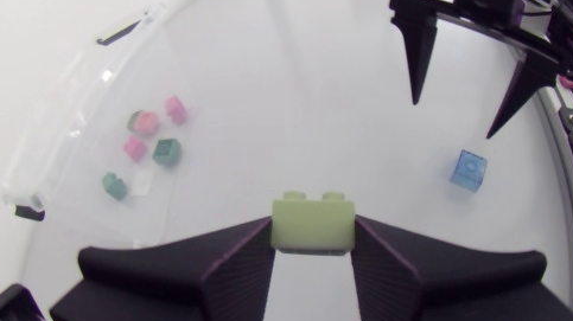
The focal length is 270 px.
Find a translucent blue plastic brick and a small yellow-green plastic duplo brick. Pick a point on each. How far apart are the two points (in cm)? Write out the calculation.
Translucent blue plastic brick: pixel (471, 164), depth ~ 23.8 cm
Small yellow-green plastic duplo brick: pixel (313, 223), depth ~ 9.9 cm
Gap across the image ~ 16.2 cm
Depth gap = 23.8 - 9.9 = 13.9 cm
Distance = sqrt(gap across the image**2 + depth gap**2) = sqrt(16.2**2 + 13.9**2) = 21.3 cm
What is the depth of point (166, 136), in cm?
34.5
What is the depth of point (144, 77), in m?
0.26
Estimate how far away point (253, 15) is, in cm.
55.4
